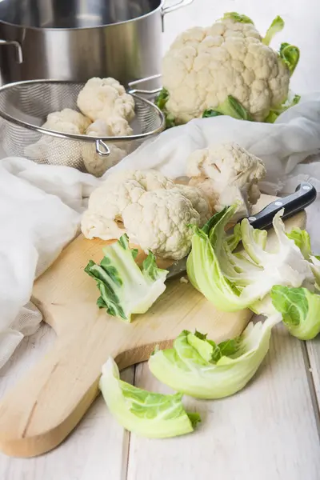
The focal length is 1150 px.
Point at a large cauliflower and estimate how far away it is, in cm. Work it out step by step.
Pixel: (226, 72)
Opposite edges: (163, 85), (298, 58)
Apparent size = sqrt((298 - 163)^2 + (85 - 58)^2) = 138 px
Physical size ≈ 18.2 cm
Depth = focal length * physical size / apparent size = 1150 * 18.2 / 138 = 151.7 cm
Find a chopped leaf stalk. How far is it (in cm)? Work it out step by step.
Pixel: (213, 361)
Opposite edges: (157, 377), (269, 343)
Apparent size = sqrt((269 - 157)^2 + (377 - 343)^2) = 117 px
Physical size ≈ 10.9 cm
Depth = focal length * physical size / apparent size = 1150 * 10.9 / 117 = 107.1 cm
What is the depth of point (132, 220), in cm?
122.4
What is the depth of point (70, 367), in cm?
108.2
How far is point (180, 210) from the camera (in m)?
1.213
